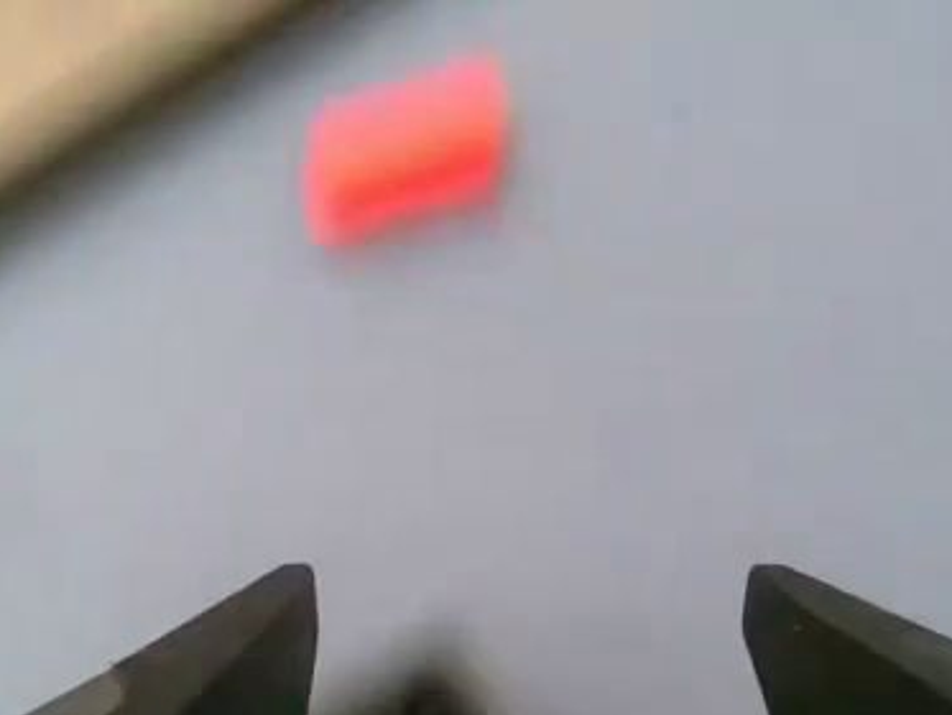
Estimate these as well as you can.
The end effector points straight at the small salmon-orange plastic block after shifting three centimetres to the left and six centimetres up.
In the gripper's forward direction, the gap from the tips to the small salmon-orange plastic block measures twenty centimetres.
